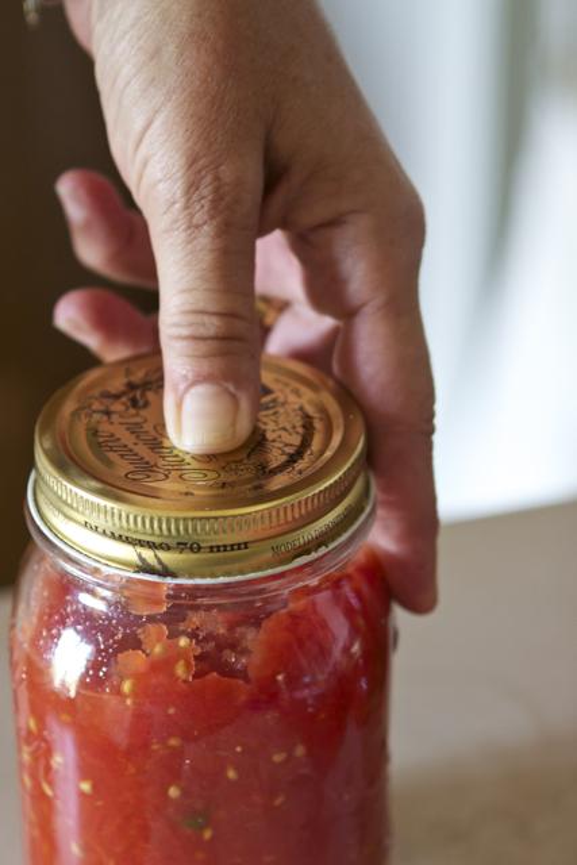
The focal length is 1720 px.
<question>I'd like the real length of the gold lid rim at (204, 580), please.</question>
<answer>about 6.9 cm</answer>
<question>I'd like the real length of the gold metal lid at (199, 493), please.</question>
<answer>about 7.2 cm</answer>
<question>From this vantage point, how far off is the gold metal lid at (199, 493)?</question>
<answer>about 36.3 cm</answer>
